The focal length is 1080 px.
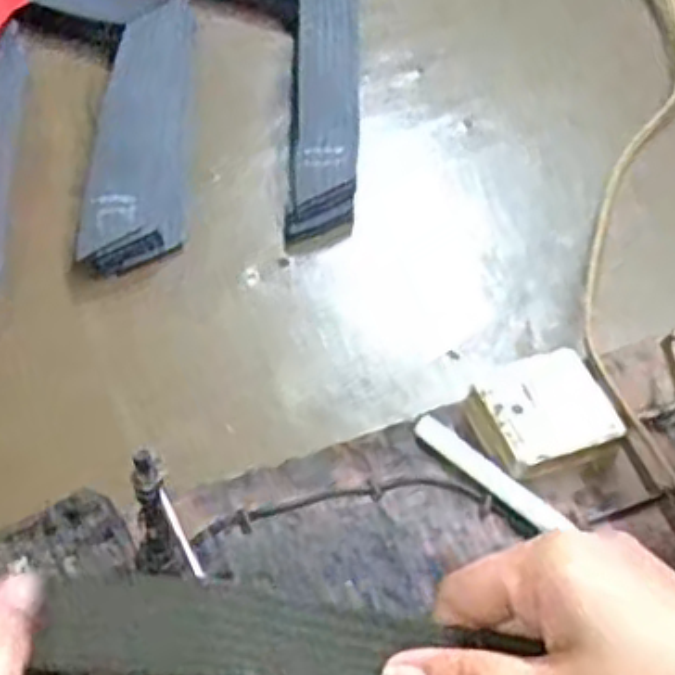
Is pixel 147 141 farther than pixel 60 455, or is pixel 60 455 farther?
pixel 147 141

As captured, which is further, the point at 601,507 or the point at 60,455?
the point at 60,455

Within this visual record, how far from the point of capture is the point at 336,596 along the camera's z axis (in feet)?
1.296

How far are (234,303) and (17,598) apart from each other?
0.241 metres

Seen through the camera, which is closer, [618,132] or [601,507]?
[601,507]

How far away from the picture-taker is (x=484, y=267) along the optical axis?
538mm

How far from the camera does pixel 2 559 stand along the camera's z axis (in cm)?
37.9

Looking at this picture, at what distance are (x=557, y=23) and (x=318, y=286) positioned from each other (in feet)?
0.879

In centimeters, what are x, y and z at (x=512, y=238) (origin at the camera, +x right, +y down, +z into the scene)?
(8.8, -5.0, 55.3)

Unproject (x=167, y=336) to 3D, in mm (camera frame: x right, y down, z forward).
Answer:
(-82, 0, 518)

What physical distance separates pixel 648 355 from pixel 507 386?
7.9cm

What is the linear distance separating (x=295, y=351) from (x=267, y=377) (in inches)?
0.77

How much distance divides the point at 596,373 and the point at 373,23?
0.317m

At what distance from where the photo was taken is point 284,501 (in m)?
0.419

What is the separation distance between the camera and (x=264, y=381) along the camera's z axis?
50.7 centimetres

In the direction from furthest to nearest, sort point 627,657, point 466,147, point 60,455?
1. point 466,147
2. point 60,455
3. point 627,657

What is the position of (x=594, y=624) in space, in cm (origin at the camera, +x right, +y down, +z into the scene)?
(6.9, 7.8, 29.7)

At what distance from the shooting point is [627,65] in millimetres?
660

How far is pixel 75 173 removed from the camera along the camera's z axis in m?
0.580

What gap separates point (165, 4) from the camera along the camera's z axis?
25.20 inches

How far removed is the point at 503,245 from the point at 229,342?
147 mm

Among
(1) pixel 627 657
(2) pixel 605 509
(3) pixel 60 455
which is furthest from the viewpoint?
(3) pixel 60 455

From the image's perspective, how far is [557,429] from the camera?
16.61 inches
